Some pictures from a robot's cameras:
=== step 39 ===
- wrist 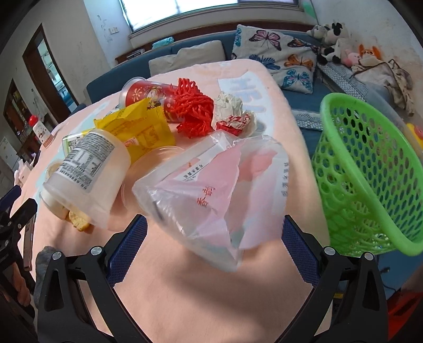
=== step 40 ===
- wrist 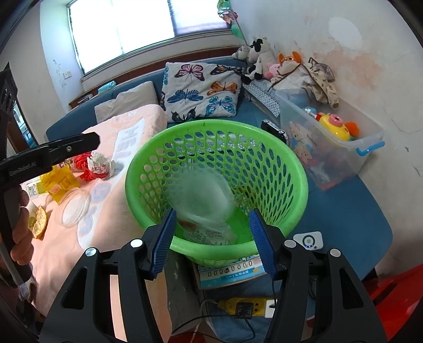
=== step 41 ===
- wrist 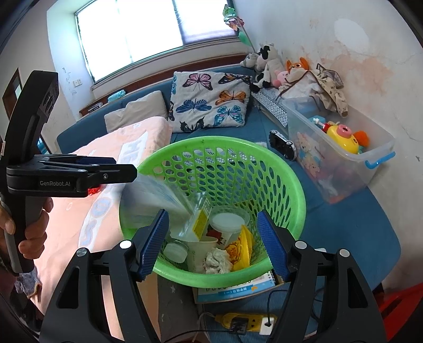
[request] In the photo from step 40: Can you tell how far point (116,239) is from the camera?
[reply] around 19 cm
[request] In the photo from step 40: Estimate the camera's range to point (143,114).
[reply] around 49 cm
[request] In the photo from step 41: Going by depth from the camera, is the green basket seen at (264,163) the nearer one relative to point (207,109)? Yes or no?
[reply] yes
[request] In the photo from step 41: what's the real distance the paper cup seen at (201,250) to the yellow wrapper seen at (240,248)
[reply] around 8 cm
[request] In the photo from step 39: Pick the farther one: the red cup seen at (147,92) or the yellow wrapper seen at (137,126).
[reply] the red cup
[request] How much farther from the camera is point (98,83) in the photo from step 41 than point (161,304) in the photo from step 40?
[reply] 139 cm
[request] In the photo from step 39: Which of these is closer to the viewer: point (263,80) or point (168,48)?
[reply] point (263,80)
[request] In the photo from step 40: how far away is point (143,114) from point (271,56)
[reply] around 96 cm
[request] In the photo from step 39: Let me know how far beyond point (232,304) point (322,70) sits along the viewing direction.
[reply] around 67 cm
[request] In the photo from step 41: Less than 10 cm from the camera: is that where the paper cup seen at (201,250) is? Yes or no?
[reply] no
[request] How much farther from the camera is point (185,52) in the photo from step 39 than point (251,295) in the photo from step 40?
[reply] 58 cm
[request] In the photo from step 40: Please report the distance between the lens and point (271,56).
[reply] around 87 cm
